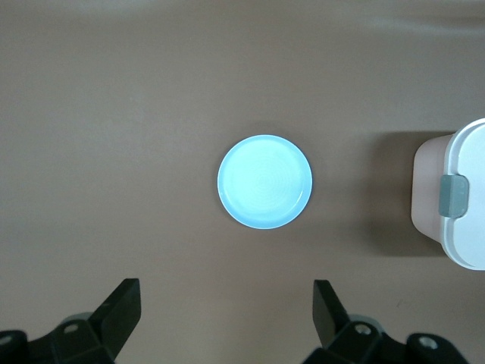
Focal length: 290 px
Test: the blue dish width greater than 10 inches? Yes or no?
No
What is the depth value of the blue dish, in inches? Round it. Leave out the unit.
23
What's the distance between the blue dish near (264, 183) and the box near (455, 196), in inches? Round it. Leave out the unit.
12
